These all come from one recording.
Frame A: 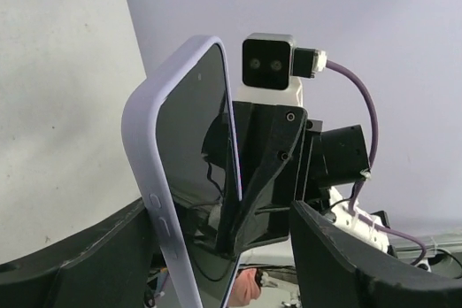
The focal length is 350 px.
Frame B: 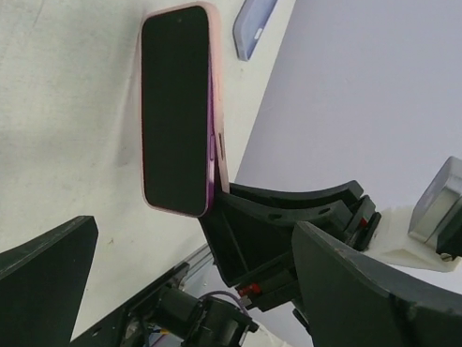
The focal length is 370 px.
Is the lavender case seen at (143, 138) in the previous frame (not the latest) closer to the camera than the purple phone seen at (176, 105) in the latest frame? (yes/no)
Yes
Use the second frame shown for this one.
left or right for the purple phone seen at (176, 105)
Left
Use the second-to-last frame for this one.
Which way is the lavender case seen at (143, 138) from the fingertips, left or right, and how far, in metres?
Left: 0.021m
